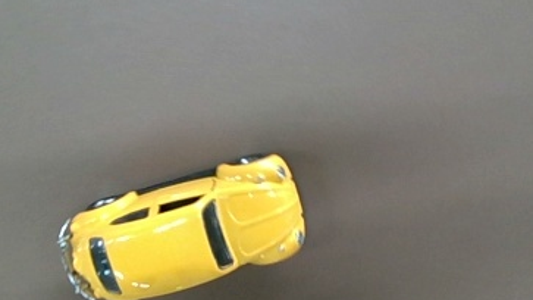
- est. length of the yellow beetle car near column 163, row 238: 11.0 centimetres
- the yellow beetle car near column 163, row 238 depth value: 23.6 centimetres
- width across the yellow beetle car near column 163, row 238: 4.7 centimetres
